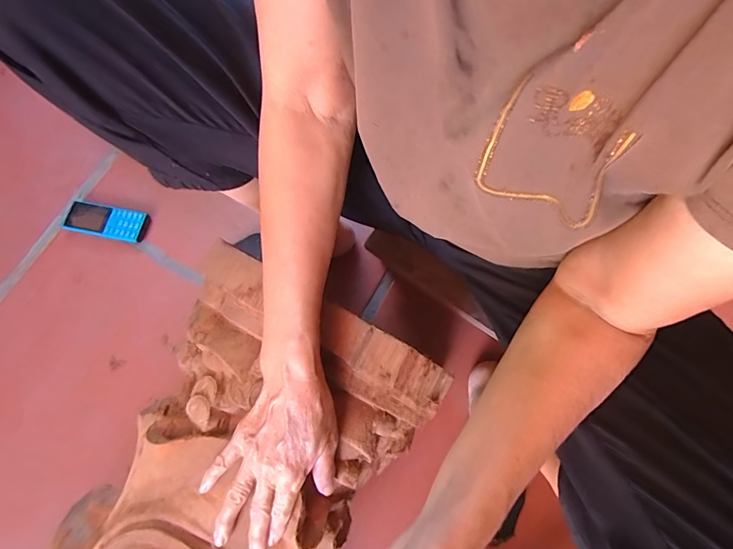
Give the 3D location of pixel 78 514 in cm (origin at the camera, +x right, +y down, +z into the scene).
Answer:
(-29.8, 25.0, 42.6)

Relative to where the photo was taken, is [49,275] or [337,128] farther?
[49,275]

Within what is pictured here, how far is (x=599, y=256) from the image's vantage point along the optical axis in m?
0.266

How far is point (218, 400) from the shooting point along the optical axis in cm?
38.6

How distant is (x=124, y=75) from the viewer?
29.1cm

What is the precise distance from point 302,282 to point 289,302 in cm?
2.0

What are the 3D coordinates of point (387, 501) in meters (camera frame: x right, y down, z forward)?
(0.029, 0.303, 0.522)

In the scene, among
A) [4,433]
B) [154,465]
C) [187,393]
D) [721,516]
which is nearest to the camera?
[721,516]

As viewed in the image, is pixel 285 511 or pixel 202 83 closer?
pixel 202 83

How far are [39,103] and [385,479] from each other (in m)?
0.875

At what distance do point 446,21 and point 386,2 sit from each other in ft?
0.114

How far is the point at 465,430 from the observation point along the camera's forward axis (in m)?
0.273

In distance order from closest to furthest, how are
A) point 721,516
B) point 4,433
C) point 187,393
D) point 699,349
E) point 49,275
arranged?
point 721,516 → point 699,349 → point 187,393 → point 4,433 → point 49,275

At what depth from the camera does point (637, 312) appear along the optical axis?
0.796 feet

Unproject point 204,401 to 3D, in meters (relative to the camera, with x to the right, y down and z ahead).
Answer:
(-0.153, 0.122, 0.388)

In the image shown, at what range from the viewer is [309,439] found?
1.090 ft

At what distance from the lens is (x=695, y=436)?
238mm

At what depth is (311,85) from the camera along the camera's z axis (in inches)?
11.42

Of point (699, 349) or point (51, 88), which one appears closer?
point (699, 349)

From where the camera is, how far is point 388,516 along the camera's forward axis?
0.514 meters

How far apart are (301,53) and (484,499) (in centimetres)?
29.6

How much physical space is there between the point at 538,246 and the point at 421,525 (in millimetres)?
190

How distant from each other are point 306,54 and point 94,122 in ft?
0.587
